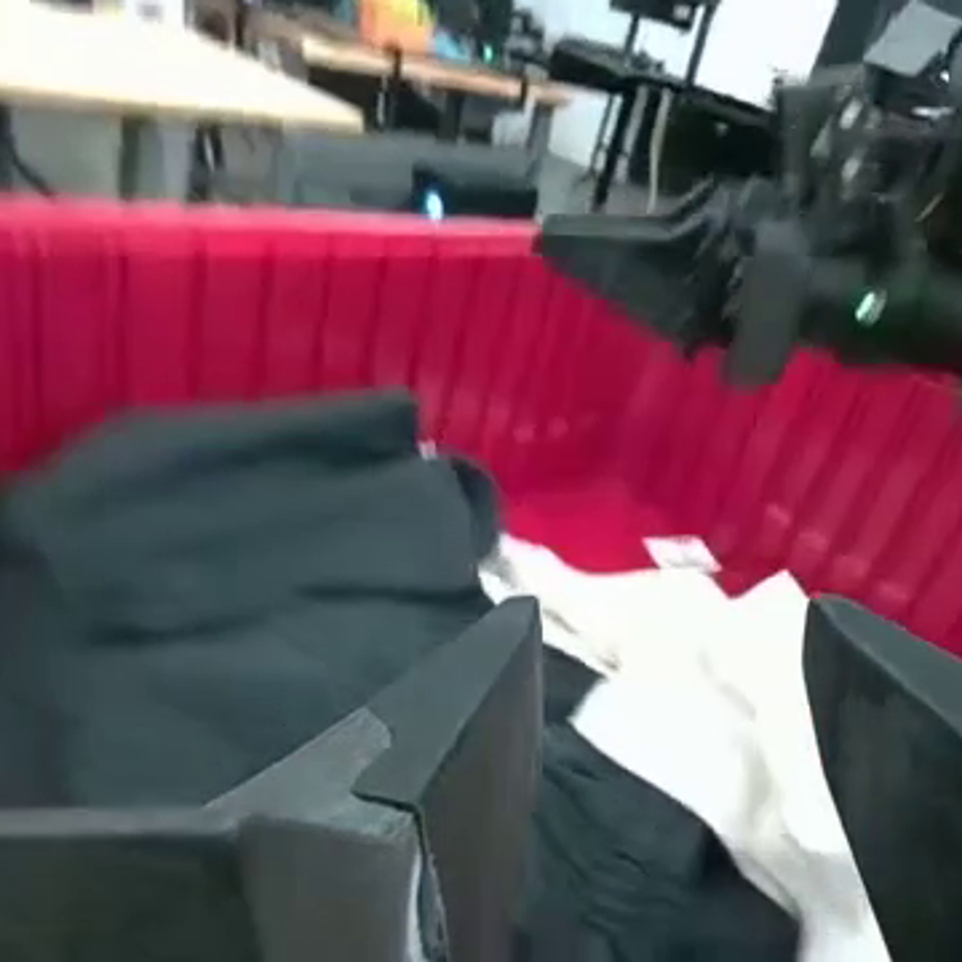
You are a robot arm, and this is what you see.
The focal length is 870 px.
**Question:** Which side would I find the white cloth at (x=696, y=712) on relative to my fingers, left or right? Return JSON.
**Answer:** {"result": "right"}

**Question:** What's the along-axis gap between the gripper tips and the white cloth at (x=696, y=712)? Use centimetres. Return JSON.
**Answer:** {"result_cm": 20}

